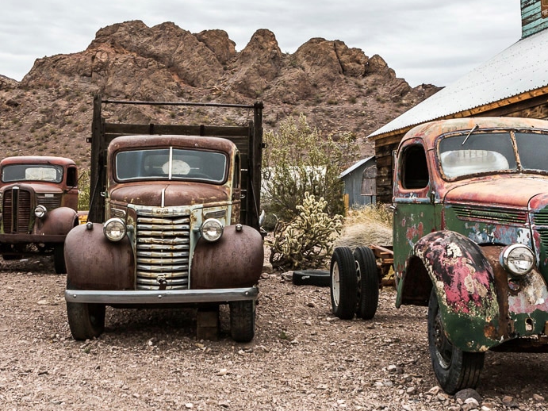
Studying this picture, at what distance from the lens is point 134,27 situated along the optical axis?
258ft

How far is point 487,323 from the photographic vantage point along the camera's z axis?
4.53 m

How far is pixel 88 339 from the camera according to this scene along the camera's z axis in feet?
22.0

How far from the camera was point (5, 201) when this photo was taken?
12601 mm

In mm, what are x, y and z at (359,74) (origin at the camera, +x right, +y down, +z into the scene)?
(8975, -13682, 72432)

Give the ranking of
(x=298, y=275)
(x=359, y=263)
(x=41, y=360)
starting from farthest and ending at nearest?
1. (x=298, y=275)
2. (x=359, y=263)
3. (x=41, y=360)

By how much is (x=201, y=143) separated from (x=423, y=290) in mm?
2960

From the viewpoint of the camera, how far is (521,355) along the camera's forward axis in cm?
624

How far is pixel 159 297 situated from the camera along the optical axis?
621cm

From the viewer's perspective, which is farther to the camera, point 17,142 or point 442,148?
point 17,142

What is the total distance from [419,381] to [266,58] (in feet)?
228

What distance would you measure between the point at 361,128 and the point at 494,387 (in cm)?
5411

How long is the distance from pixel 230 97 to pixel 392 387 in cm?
6232

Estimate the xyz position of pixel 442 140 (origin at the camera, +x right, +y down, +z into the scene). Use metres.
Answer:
(1.47, -0.56, 6.04)

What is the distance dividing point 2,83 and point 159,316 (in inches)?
2520

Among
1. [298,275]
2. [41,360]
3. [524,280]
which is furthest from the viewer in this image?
[298,275]

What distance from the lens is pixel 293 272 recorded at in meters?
10.9

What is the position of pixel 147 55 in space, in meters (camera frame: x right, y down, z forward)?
(-13.77, -16.41, 75.36)

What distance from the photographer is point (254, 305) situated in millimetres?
6596

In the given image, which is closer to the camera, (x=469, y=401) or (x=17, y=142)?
(x=469, y=401)

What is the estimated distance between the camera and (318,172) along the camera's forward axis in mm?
18572

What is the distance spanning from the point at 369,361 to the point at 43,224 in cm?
810
